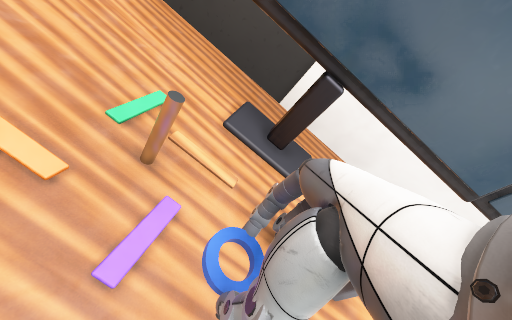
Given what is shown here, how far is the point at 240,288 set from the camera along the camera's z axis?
0.510ft

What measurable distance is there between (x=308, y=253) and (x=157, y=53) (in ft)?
2.081

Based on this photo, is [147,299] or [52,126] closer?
[147,299]

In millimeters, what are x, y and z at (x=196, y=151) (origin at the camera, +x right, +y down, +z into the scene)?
(-118, -17, 420)

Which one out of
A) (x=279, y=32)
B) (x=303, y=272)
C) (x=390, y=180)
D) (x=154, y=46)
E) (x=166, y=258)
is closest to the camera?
(x=303, y=272)

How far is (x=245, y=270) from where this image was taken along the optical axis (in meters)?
0.341

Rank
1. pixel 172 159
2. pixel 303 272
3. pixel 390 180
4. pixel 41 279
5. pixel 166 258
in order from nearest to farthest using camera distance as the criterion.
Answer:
pixel 303 272
pixel 41 279
pixel 166 258
pixel 172 159
pixel 390 180

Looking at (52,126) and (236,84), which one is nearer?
(52,126)

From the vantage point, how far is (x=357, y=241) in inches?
2.56

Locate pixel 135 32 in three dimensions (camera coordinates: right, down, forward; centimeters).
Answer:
(-31.4, -33.3, 55.3)

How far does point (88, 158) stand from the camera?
11.86 inches

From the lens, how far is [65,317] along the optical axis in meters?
0.204

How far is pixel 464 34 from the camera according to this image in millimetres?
359

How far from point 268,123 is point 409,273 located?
2.008 ft

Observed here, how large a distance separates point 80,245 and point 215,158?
25.9 centimetres

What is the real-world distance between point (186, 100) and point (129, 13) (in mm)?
332

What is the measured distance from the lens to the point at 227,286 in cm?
15.2

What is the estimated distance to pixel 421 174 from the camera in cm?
189.5

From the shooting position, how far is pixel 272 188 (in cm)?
18.0

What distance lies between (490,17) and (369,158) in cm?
176.8

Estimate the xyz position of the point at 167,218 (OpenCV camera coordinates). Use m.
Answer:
(-0.129, 0.085, 0.309)

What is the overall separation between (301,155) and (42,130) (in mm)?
562
